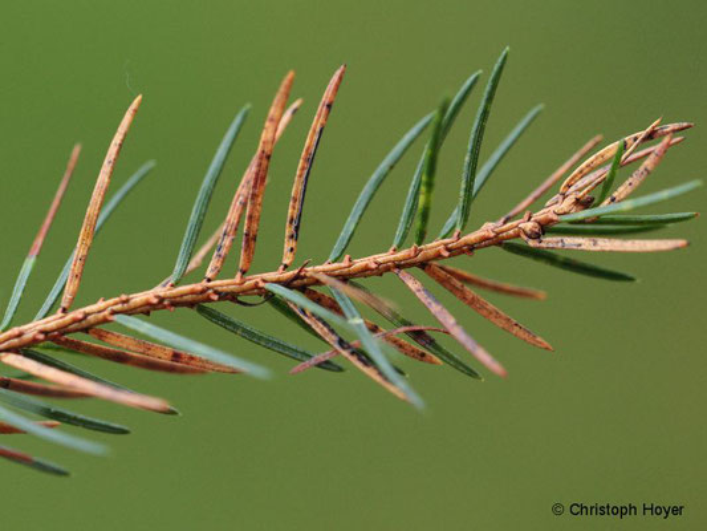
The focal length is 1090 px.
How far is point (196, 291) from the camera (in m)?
0.081
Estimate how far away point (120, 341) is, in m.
0.082
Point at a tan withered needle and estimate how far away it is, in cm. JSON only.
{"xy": [97, 206], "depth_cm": 8.2}
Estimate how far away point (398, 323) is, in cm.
8.2
